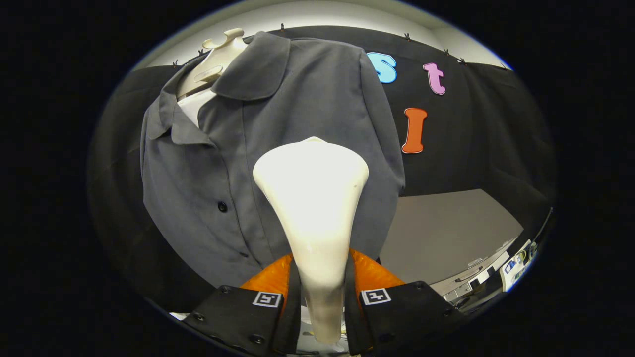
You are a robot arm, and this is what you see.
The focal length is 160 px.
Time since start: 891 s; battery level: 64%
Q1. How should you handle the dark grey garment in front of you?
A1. Move gently along the fabric so that you don't snag the buttons or pull it off its hanger.

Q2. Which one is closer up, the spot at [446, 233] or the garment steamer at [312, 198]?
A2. garment steamer

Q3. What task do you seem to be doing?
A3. Probably steaming a hanging shirt.

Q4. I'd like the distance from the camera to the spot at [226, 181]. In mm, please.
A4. 169

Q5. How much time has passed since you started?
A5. 891 seconds have passed since the start.

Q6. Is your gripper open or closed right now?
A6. It is partly closed, with its fingers around a white object.

